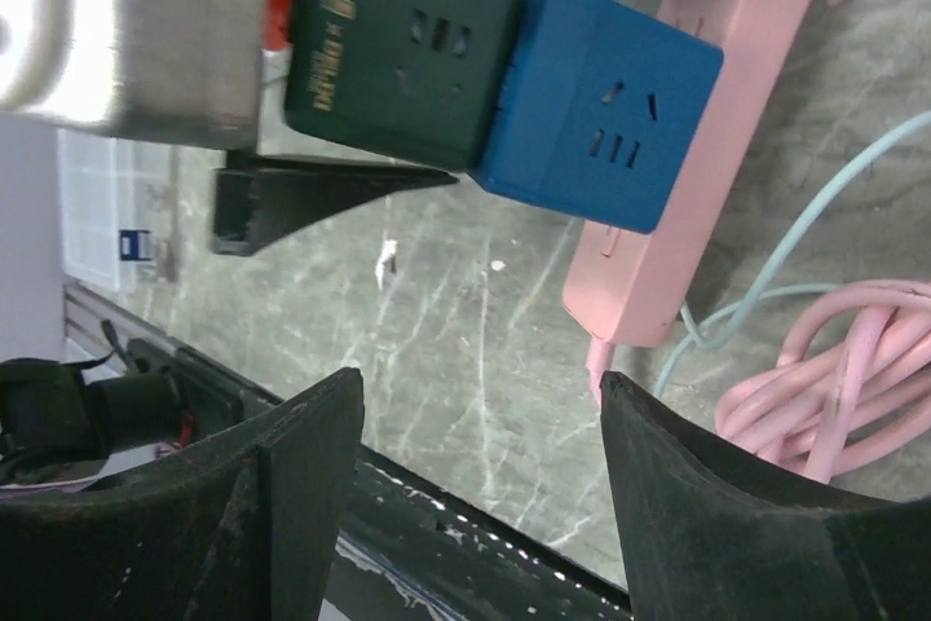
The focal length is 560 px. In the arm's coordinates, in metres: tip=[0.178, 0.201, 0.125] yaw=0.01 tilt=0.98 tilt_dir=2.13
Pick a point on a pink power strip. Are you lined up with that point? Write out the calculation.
Pink power strip: at (634, 268)
Where the gripper would land if lowered straight down: (613, 344)
Offset right in the image ≈ 0.009 m
Offset up in the image ≈ 0.028 m
Image right, in the arm's axes = (cos(yaw), sin(yaw)) = (cos(0.01), sin(0.01)) = (1.000, 0.010)
Image up, in the arm's axes = (-sin(yaw), cos(yaw)) = (-0.010, 1.000)
Move = offset right · image right + offset up · image up = 0.009 · (1.000, 0.010) + 0.028 · (-0.010, 1.000) = (0.009, 0.028) m
Goal = tip + move = (0.178, 0.201) + (0.009, 0.028) = (0.187, 0.229) m
Length of the move = √(0.009² + 0.028²) = 0.029 m
Lined up (within 0.02 m)? 0.029 ≥ 0.02, so no
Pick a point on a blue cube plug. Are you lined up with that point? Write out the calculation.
Blue cube plug: at (610, 74)
Where the gripper would land if lowered straight down: (613, 344)
Offset right in the image ≈ 0.019 m
Offset up in the image ≈ 0.084 m
Image right, in the arm's axes = (cos(yaw), sin(yaw)) = (cos(0.01), sin(0.01)) = (1.000, 0.010)
Image up, in the arm's axes = (-sin(yaw), cos(yaw)) = (-0.010, 1.000)
Move = offset right · image right + offset up · image up = 0.019 · (1.000, 0.010) + 0.084 · (-0.010, 1.000) = (0.018, 0.084) m
Goal = tip + move = (0.178, 0.201) + (0.018, 0.084) = (0.196, 0.285) m
Length of the move = √(0.018² + 0.084²) = 0.086 m
Lined up (within 0.02 m)? 0.086 ≥ 0.02, so no
